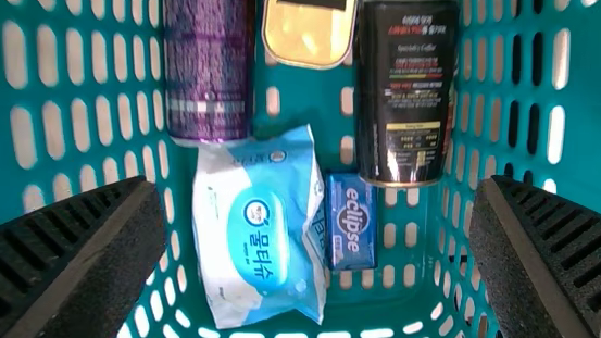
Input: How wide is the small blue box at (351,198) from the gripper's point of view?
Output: 3.7 cm wide.
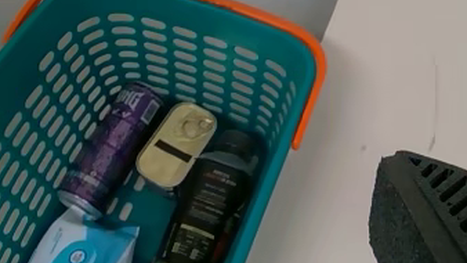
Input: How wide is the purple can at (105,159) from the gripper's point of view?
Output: 5.4 cm wide.
